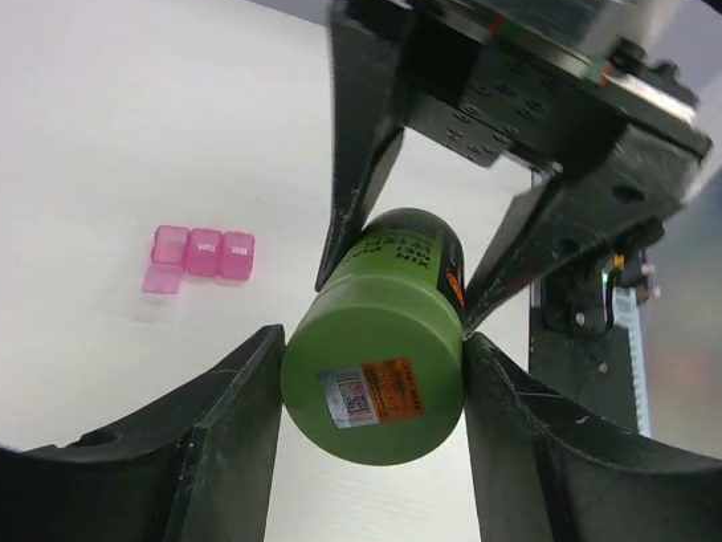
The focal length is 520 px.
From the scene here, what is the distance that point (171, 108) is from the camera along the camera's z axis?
1.819ft

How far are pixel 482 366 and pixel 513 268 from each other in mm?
64

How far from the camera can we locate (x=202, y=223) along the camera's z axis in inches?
19.53

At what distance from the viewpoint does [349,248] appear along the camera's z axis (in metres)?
0.199

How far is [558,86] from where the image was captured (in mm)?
127

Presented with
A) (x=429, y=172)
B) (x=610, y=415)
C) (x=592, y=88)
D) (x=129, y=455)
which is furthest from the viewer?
(x=429, y=172)

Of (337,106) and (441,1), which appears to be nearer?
(441,1)

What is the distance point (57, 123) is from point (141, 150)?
83 millimetres

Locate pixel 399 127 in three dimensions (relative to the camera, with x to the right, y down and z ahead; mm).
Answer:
(14, -52, 189)

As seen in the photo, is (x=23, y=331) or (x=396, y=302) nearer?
(x=396, y=302)

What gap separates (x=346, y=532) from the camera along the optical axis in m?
0.396

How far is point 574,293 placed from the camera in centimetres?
54.1

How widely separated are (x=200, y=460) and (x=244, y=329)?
38.8 centimetres

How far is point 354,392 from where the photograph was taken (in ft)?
0.450

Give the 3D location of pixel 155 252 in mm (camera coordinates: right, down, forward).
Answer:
(-178, -16, 449)

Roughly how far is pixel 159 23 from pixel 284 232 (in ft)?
1.036

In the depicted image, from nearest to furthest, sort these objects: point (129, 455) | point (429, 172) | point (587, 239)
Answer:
point (129, 455) → point (587, 239) → point (429, 172)

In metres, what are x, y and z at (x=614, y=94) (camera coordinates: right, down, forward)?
(0.061, -0.042, 0.123)

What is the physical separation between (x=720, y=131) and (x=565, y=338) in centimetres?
23.1

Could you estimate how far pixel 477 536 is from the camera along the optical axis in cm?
41.6

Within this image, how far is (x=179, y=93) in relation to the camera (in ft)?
1.860

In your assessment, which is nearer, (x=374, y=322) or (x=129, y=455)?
(x=129, y=455)

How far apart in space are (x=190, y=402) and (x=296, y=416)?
0.056m
